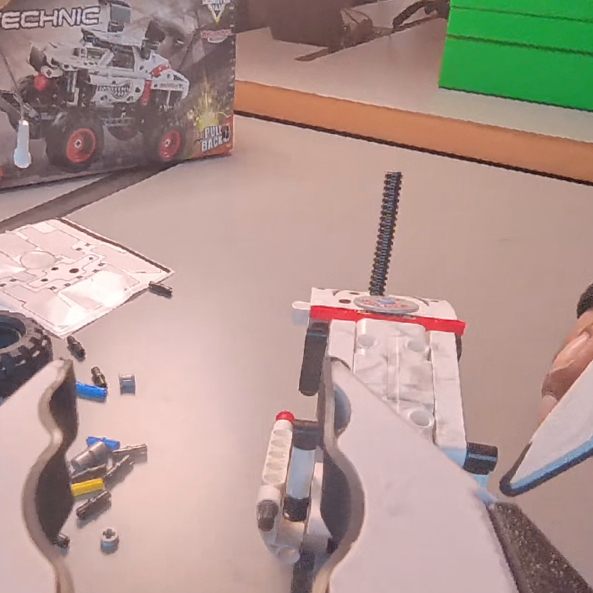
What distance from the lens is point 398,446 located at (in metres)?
0.106

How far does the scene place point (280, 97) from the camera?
0.755 meters

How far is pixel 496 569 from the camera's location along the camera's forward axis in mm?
80

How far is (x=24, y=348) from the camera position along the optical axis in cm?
28.6

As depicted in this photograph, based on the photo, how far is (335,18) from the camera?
104.6cm

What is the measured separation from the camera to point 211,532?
0.755 feet

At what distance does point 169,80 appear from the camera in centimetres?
58.0
